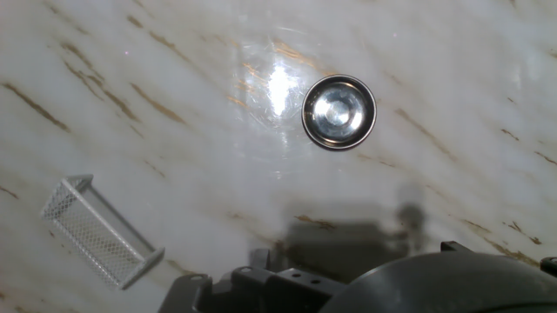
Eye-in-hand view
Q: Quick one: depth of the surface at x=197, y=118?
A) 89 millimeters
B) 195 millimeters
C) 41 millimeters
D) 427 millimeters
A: D
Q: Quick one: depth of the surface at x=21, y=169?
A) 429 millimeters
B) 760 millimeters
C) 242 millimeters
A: A
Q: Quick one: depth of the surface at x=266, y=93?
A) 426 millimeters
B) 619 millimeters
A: A
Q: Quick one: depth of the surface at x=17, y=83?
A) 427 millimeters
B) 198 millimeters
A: A
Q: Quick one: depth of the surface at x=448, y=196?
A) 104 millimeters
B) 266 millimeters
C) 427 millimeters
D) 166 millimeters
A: C
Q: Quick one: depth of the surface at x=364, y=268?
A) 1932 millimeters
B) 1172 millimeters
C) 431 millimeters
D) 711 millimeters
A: C
